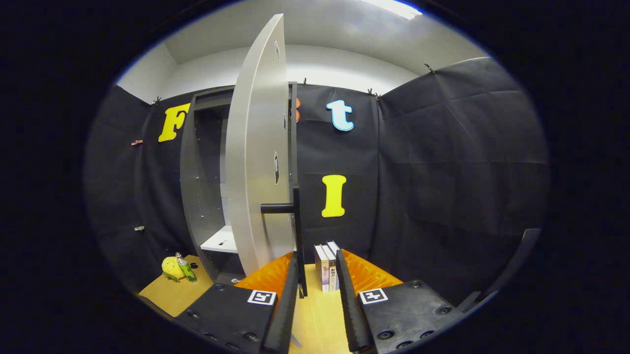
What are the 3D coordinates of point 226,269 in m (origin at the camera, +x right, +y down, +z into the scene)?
(-0.435, 0.462, 0.560)

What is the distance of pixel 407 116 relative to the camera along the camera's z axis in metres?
0.811

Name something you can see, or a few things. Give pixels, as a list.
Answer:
- cabinet door (256, 147)

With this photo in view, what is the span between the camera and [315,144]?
95.7cm

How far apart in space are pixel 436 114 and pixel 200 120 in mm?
1117

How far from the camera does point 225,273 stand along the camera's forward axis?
52.9 cm

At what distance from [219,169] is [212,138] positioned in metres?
0.173

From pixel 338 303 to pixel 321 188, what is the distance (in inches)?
28.82

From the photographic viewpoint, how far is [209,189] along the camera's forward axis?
22.39 inches

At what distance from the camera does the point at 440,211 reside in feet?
2.090

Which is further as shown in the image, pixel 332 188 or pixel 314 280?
pixel 332 188

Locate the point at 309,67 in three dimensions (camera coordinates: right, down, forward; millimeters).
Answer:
(-73, -1054, 957)

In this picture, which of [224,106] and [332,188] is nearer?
[224,106]

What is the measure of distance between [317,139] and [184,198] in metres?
0.801

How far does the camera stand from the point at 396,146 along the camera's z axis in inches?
36.00

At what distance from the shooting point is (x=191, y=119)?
0.391m

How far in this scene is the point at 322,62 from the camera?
97.4 centimetres
